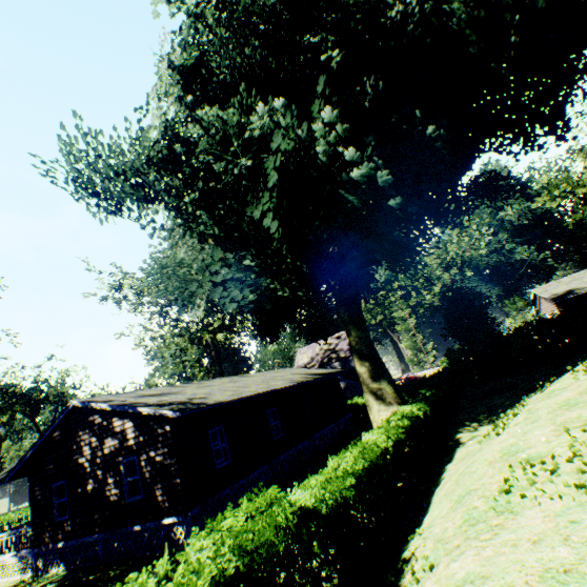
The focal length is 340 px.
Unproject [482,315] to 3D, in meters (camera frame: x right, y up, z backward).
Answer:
(15.97, -1.76, -29.26)

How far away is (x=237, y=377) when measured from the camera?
2572cm

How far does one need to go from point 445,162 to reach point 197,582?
15412 mm

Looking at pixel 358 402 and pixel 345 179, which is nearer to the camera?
pixel 345 179

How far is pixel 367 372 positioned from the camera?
62.0ft

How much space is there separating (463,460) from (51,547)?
1815 cm

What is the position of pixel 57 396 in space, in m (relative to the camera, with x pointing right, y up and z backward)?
(-34.78, -14.97, -49.10)

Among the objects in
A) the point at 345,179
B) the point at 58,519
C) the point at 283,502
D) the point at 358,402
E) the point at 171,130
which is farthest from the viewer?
the point at 358,402

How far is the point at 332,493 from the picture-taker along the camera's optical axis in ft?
23.5

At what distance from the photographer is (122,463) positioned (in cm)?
1434

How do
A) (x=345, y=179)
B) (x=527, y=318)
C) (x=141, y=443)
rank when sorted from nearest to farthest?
(x=345, y=179)
(x=141, y=443)
(x=527, y=318)

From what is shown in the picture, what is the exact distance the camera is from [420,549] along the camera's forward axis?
245 inches

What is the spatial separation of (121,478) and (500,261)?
8794 centimetres

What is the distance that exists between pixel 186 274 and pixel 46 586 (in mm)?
14233

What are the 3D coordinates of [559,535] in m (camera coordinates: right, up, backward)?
(3.18, -2.90, -4.30)

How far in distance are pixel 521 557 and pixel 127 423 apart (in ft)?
47.2

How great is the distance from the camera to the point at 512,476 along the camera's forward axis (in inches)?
238

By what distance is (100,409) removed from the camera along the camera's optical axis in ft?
50.6

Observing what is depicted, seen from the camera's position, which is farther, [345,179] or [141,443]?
[141,443]

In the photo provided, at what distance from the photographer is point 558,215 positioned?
246 ft

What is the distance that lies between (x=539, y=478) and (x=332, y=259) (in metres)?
10.1

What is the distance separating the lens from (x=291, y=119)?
9.72 metres

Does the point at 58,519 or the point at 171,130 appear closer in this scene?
the point at 171,130
